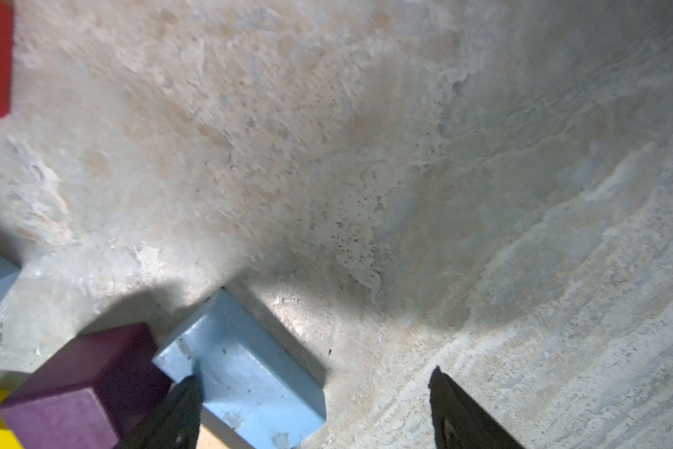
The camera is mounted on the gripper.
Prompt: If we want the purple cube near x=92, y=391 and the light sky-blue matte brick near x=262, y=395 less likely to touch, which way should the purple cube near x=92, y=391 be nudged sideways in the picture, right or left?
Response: left

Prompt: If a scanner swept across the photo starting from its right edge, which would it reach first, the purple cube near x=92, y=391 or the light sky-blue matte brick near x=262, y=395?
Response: the light sky-blue matte brick

